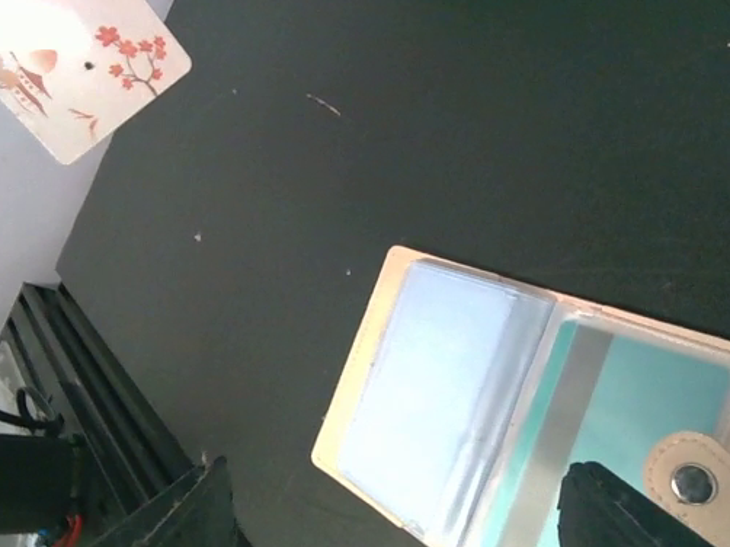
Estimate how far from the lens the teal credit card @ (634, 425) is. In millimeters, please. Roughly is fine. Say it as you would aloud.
one hundred sixty-six millimetres
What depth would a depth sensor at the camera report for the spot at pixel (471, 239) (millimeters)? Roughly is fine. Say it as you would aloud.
two hundred thirty-six millimetres
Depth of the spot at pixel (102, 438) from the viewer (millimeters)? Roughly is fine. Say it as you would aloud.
three hundred ninety-four millimetres
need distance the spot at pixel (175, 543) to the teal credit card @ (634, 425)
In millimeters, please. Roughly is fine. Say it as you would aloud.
one hundred forty-three millimetres
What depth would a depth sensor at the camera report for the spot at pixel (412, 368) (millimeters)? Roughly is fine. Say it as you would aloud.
two hundred thirty-one millimetres
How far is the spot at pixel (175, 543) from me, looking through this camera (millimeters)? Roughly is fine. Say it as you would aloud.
sixty-nine millimetres
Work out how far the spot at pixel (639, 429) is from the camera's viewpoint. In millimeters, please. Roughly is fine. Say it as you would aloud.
one hundred sixty-five millimetres
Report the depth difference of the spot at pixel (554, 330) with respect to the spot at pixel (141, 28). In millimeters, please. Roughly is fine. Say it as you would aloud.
twenty-six millimetres
